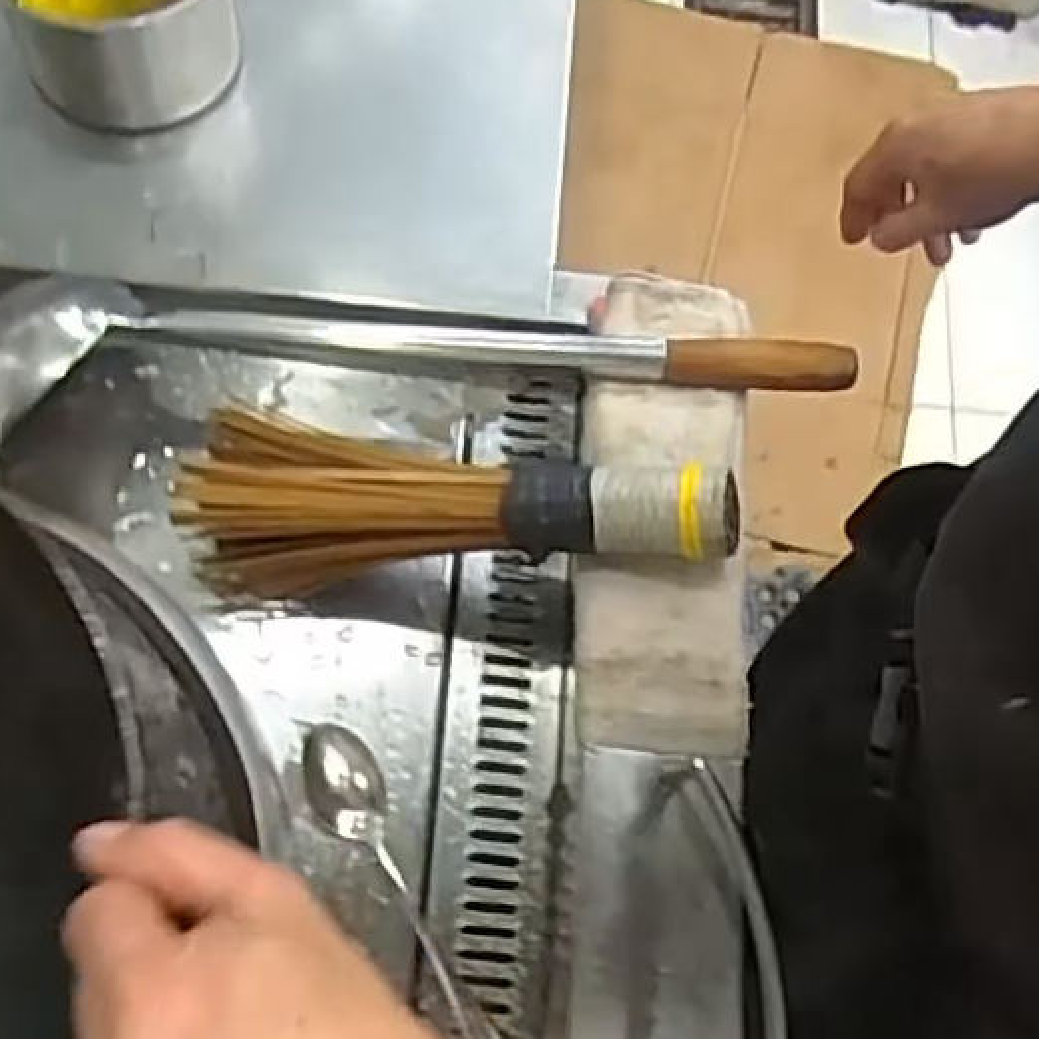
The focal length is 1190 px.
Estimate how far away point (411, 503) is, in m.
0.616
